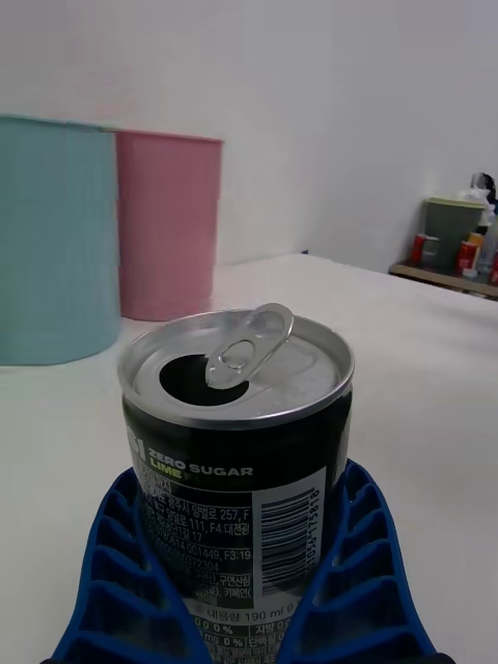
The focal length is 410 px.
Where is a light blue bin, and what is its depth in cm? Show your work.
Location: (57, 201)
Opposite edges: (59, 123), (59, 362)
Apparent span = 362 - 123 = 239 px
Real span ≈ 22.0 cm
Distance = focal length * real span / apparent span = 410 * 22.0 / 239 = 37.7 cm
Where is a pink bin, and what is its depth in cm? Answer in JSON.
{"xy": [168, 201], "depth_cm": 47.2}
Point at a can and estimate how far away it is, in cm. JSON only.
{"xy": [419, 241], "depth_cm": 155.4}
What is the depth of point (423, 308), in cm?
68.1
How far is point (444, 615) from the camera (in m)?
0.208
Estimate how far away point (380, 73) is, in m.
0.991
